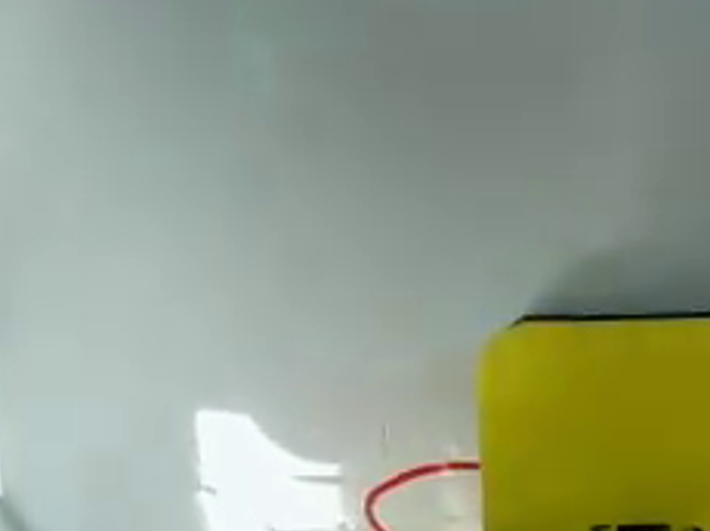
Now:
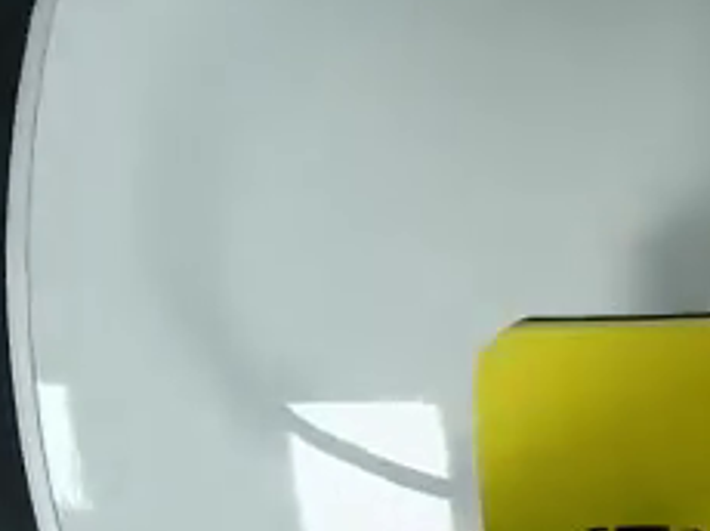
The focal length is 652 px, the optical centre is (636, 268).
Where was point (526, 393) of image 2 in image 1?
moved
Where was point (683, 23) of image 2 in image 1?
[90, 366]
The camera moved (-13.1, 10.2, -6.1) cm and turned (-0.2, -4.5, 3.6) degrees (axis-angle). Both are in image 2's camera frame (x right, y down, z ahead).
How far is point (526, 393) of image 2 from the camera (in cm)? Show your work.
In image 1: it moved, so can't triangulate
Depth ≈ 9.3 cm
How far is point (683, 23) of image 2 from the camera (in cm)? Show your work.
In image 1: (90, 366)
Lens distortion: too large to triangulate
Depth ≈ 18.2 cm
